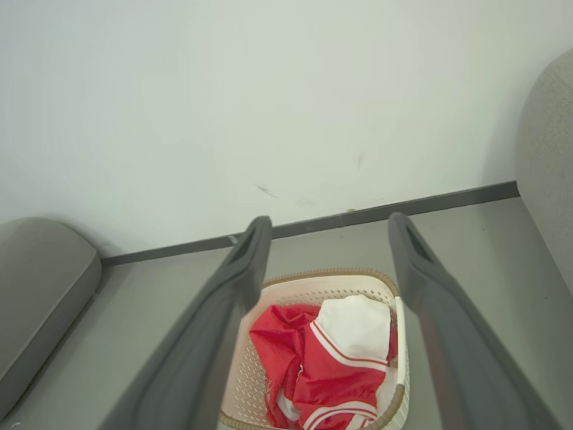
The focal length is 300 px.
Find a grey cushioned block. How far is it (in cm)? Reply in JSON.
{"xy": [18, 272], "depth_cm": 79.0}
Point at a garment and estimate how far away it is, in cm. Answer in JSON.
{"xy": [326, 347], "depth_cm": 46.7}
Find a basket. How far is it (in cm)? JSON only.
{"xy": [310, 287], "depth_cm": 53.9}
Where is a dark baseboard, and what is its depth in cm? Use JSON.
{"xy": [498, 192], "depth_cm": 63.7}
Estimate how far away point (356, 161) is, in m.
0.642
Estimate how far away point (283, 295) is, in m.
0.560
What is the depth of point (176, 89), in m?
0.585
